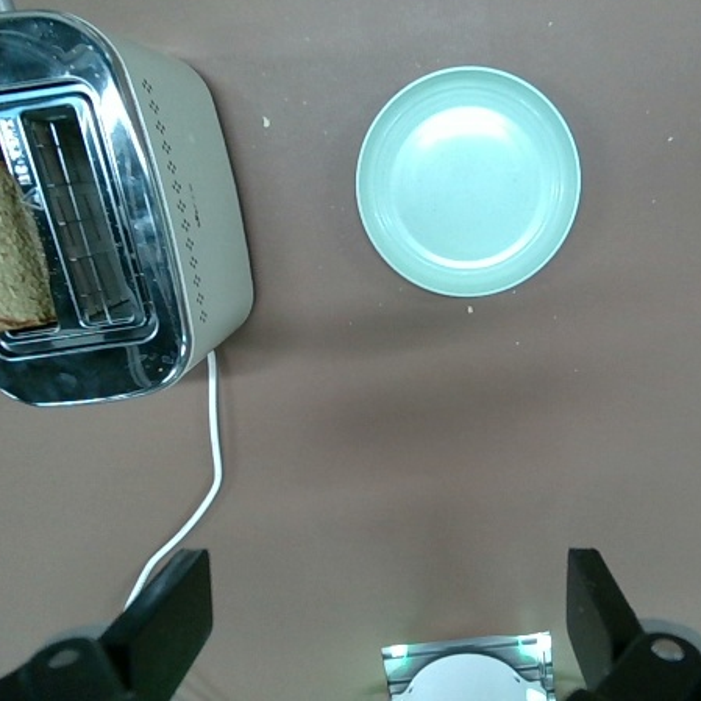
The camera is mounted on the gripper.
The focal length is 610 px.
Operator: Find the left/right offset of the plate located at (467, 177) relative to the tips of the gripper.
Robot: Something like 4.4cm right.
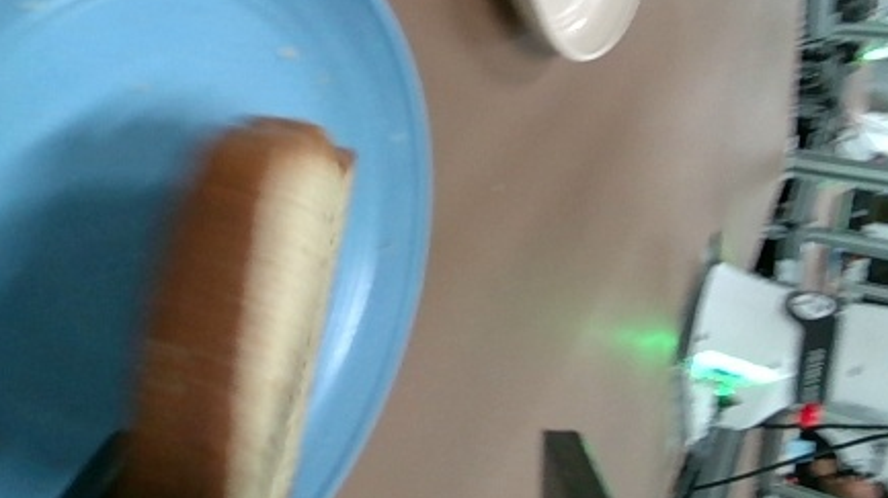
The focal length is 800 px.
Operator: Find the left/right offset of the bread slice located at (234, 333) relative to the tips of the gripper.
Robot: Something like 1.6cm left.
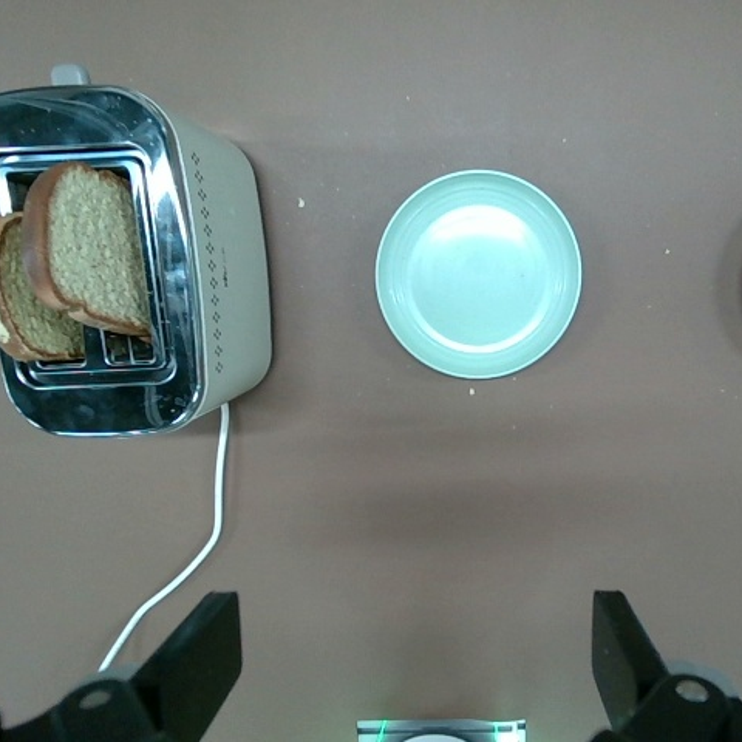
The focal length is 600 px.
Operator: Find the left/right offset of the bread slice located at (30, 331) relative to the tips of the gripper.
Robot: Something like 28.5cm left.
